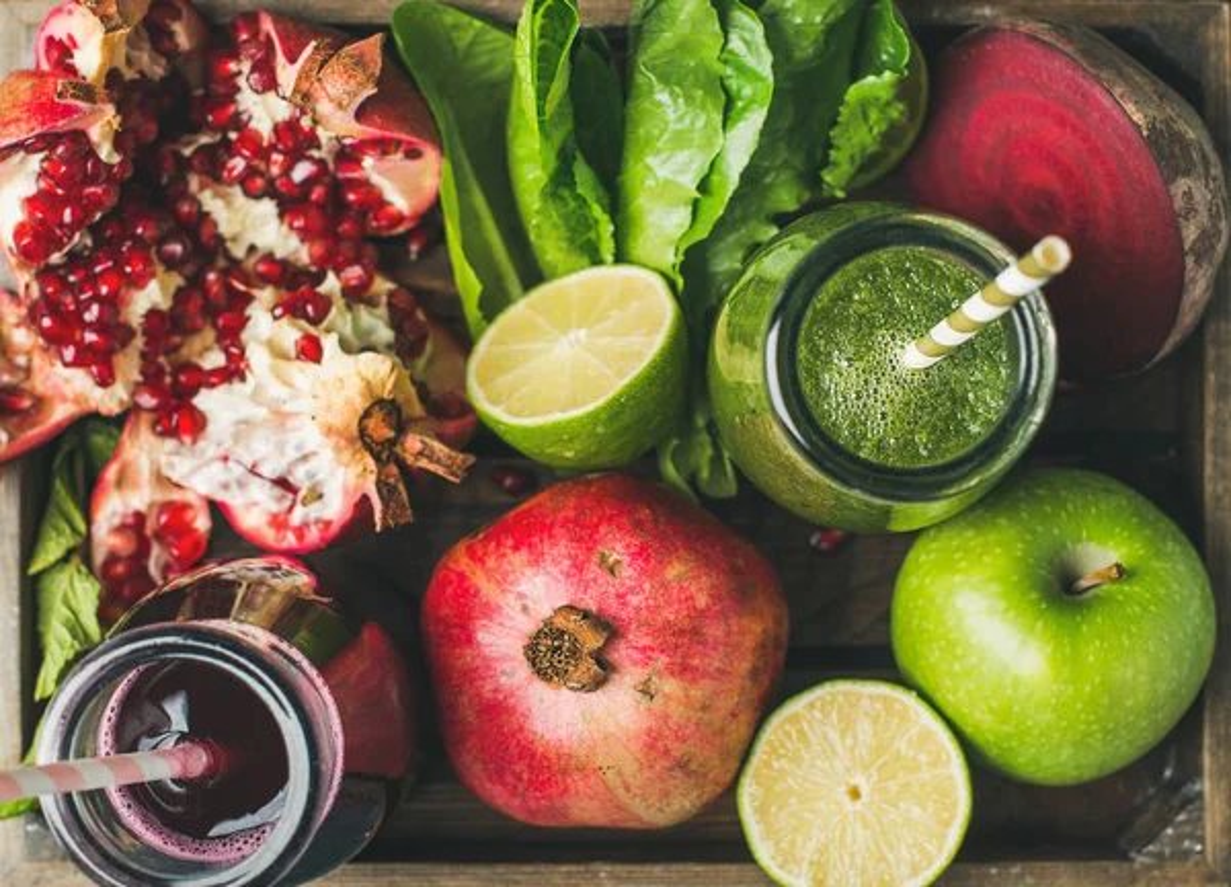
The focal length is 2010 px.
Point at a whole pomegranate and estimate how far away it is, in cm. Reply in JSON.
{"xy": [604, 656], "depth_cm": 48.6}
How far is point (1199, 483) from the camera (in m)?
0.54
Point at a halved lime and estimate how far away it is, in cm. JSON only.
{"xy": [583, 368], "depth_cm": 50.2}
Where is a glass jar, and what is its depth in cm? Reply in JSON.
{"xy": [782, 401], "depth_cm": 45.0}
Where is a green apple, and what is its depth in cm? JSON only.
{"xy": [1055, 627], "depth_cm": 49.2}
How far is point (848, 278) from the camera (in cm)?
45.6
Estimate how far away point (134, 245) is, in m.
0.52
